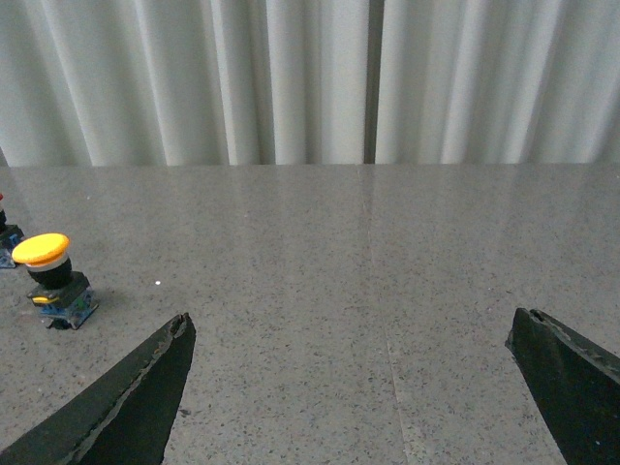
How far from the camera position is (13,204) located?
21.72 inches

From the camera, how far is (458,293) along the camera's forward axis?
36.1 cm

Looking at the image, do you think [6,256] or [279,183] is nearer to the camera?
[6,256]

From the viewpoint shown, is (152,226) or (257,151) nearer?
(152,226)

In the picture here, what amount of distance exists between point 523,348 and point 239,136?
25.65 inches

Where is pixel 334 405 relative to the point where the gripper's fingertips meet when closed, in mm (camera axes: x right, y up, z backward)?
(9, -91, -158)

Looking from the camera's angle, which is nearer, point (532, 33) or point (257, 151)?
point (532, 33)

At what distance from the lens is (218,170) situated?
66.0 cm

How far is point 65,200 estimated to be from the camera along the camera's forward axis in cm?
56.2

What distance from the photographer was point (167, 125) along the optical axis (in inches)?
26.57

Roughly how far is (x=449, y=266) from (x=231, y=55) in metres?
0.476

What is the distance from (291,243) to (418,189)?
24.0 centimetres

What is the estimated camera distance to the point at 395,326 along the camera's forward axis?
32.3 centimetres

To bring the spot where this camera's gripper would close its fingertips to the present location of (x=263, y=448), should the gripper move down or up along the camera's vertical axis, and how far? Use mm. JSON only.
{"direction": "down", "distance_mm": 106}

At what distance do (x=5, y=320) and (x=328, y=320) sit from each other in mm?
284

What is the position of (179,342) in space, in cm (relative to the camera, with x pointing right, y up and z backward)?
(-3.1, -2.5, -9.0)

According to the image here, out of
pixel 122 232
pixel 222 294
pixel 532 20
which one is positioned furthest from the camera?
pixel 532 20

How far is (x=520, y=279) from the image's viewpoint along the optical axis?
0.379 m

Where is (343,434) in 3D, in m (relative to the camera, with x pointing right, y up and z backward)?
(0.021, -0.124, -0.241)

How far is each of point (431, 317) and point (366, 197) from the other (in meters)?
0.255

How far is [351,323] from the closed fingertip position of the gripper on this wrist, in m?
0.235

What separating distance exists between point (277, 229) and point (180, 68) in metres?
0.368

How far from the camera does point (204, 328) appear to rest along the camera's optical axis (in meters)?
0.323

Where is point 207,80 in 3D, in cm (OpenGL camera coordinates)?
(-18.0, 27.5, -67.5)

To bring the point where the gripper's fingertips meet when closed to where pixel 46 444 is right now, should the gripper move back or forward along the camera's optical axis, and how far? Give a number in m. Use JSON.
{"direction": "back", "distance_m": 0.041}

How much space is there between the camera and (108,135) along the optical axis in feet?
2.289

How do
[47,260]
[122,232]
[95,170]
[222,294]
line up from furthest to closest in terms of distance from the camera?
[95,170], [122,232], [222,294], [47,260]
